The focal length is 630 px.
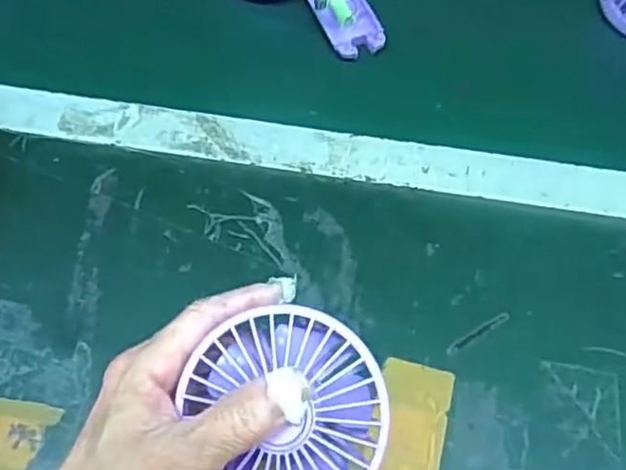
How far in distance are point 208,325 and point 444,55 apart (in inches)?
17.90

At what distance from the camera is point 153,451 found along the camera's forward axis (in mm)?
234

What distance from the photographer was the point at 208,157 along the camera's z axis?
0.466m

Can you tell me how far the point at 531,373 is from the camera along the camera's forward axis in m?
0.403

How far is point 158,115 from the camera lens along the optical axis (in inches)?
18.70

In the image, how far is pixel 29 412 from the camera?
1.236 ft

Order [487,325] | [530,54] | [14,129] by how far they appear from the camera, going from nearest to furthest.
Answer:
1. [487,325]
2. [14,129]
3. [530,54]

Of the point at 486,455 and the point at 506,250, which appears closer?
the point at 486,455

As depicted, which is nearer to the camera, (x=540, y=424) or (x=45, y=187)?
(x=540, y=424)

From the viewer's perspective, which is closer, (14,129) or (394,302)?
(394,302)

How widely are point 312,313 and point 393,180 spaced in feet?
0.732

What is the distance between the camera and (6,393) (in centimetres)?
38.0

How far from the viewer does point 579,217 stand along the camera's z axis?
45.3cm

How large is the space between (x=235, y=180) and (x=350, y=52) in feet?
0.500

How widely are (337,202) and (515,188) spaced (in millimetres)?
132

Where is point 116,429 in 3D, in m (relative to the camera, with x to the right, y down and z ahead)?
(-0.075, 0.073, 0.239)

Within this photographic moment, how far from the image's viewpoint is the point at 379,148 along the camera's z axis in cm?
47.2

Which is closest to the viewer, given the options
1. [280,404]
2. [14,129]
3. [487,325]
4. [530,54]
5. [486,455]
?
[280,404]

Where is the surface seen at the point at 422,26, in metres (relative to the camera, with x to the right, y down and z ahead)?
(0.113, -0.217, 0.641)

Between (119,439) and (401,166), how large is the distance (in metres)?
0.297

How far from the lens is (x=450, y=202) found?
1.501 feet

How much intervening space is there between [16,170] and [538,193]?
0.383 m

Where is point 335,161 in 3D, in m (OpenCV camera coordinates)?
(0.017, -0.055, 0.466)
